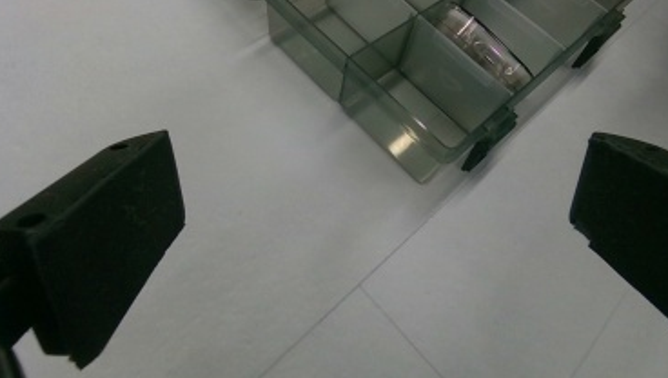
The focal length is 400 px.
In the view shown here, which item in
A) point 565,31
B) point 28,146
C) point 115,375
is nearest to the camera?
point 115,375

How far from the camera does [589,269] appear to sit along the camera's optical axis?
0.628 feet

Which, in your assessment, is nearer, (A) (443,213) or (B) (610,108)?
(A) (443,213)

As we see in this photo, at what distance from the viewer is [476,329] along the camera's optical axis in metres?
0.174

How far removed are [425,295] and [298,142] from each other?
0.320 ft

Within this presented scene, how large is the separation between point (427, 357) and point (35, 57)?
245 millimetres

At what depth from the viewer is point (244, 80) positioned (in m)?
0.218

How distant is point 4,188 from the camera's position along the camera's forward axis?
179 mm

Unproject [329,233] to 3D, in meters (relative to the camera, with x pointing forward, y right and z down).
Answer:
(0.186, -0.002, 0.021)

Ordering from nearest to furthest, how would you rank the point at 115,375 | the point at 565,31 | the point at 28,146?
the point at 115,375
the point at 28,146
the point at 565,31

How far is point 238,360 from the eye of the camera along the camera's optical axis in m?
0.160

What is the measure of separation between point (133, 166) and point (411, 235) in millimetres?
141

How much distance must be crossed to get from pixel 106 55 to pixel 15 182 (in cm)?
8.0

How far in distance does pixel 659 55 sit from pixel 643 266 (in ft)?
0.919

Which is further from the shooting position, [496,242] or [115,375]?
[496,242]

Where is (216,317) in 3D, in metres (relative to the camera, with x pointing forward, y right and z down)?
(0.166, -0.048, 0.053)

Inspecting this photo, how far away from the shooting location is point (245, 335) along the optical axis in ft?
0.539

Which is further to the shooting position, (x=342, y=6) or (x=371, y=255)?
(x=342, y=6)

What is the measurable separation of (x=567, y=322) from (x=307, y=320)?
12.0 cm

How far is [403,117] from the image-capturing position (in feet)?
0.556

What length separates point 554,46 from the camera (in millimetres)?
197

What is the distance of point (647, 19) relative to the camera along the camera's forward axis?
0.279m

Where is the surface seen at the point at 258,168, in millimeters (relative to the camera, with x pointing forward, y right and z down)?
(197, -37, -10)
